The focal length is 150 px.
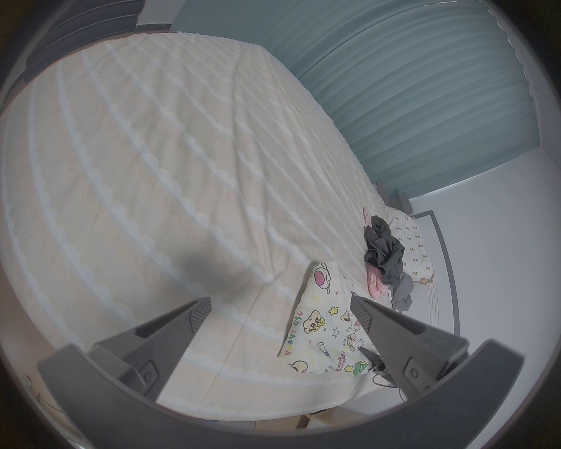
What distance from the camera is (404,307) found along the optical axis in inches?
28.64

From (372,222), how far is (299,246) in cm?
64.4

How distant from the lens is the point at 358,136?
3.885 feet

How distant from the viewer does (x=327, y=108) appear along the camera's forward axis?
1.092m

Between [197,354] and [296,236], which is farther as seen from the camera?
[296,236]

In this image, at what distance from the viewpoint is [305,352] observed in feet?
0.676

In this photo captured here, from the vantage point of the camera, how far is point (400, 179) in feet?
4.520

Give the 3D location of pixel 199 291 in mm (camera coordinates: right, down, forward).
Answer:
(-101, 84, 170)

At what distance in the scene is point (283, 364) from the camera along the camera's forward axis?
0.684ft

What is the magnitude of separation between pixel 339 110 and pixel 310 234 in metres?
1.315

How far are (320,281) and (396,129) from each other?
4.986ft

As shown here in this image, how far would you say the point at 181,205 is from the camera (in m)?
0.184

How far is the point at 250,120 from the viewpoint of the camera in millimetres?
331

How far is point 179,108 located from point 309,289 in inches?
16.47

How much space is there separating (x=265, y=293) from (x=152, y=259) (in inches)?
6.80

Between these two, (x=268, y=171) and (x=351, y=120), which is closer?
(x=268, y=171)

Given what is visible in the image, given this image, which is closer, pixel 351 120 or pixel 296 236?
pixel 296 236

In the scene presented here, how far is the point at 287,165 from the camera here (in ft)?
1.240

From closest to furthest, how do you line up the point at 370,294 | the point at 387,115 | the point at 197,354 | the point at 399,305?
the point at 197,354 → the point at 370,294 → the point at 399,305 → the point at 387,115

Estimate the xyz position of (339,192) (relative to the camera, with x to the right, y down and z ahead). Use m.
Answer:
(0.233, -0.124, 0.561)

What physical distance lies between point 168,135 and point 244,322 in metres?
0.311

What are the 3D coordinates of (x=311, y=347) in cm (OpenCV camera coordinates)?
(5.7, 21.6, 22.0)

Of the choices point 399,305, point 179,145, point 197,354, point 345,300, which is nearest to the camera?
point 197,354
